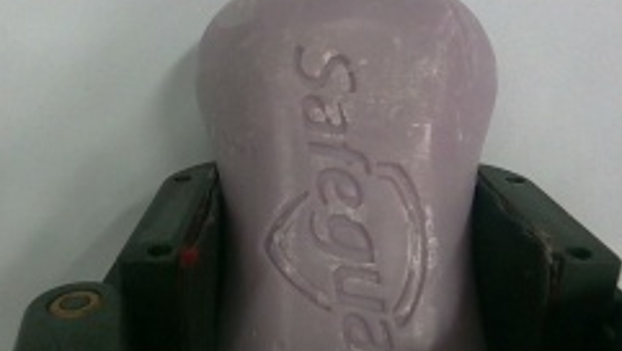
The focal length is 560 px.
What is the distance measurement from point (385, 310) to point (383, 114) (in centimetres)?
2.8

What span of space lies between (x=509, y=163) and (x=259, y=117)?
6.1cm

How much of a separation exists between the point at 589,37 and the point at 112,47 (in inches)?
4.10

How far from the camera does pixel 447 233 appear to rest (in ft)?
0.28

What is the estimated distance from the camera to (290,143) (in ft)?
0.27

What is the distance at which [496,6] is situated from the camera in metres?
0.12

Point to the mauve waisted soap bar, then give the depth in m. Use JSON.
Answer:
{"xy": [352, 256], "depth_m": 0.080}

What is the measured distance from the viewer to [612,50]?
12.4 cm

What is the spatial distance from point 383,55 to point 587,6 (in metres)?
0.07

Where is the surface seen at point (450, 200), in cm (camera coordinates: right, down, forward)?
(2.1, 0.4, 8.5)

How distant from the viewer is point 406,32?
83 millimetres

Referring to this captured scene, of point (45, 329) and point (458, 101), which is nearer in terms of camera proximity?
point (45, 329)

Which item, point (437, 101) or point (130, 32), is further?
point (130, 32)

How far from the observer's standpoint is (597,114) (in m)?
0.12

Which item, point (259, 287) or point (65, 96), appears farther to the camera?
point (65, 96)

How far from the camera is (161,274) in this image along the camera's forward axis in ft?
0.23

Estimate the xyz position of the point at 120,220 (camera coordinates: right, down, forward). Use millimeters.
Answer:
(-39, 9, 114)

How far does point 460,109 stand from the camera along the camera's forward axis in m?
0.09
